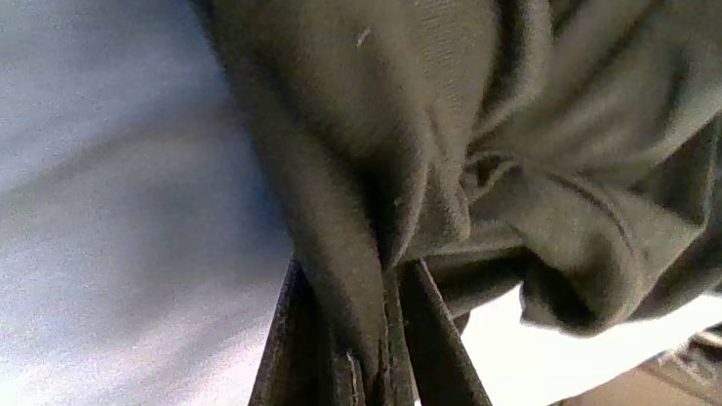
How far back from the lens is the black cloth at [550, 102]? Somewhere near 179 millimeters.
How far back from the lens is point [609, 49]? Somewhere near 187 millimeters.
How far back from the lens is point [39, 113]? Somewhere near 119 millimeters.
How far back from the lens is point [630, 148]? Somewhere near 193 millimeters.
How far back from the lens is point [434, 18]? Somewhere near 141 millimeters.
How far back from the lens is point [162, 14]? Somewhere near 127 millimeters.
